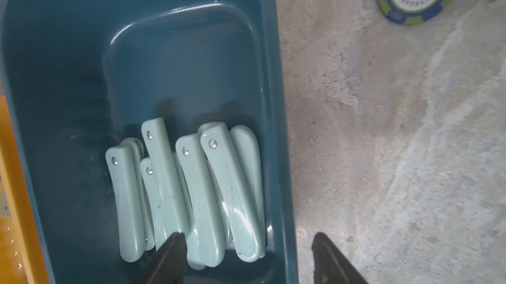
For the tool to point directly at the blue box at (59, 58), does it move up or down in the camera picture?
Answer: up
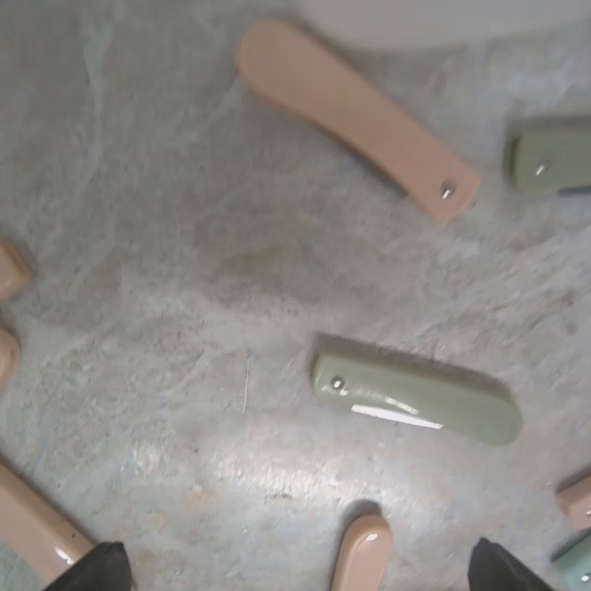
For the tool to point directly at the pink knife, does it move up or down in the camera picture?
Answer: down
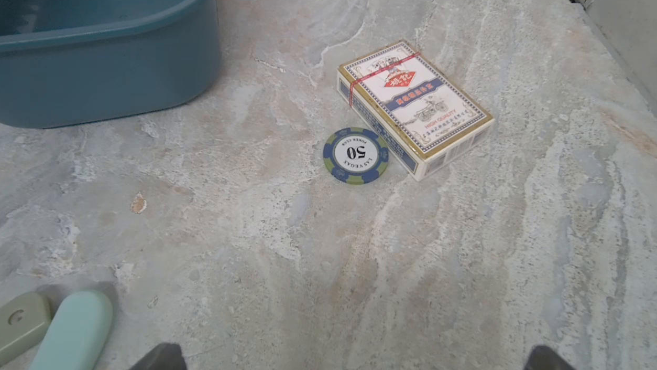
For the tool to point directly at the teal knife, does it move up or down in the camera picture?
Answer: down
